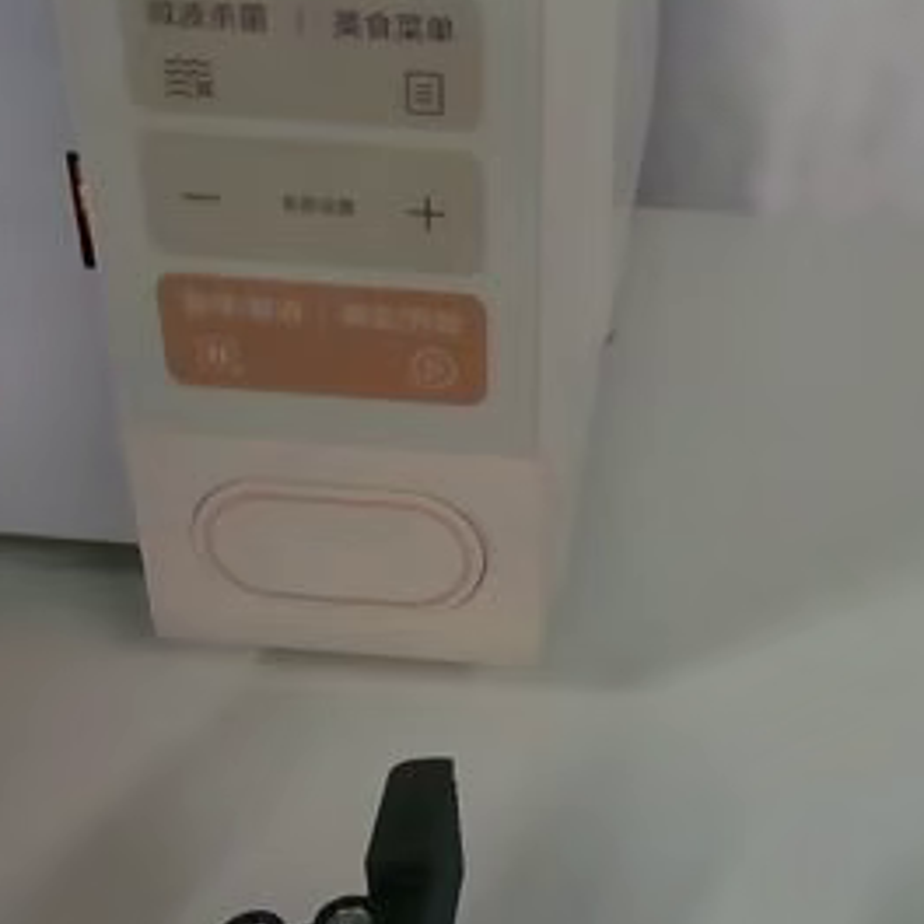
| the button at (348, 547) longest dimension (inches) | 2.2 |
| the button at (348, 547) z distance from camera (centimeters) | 26.5 |
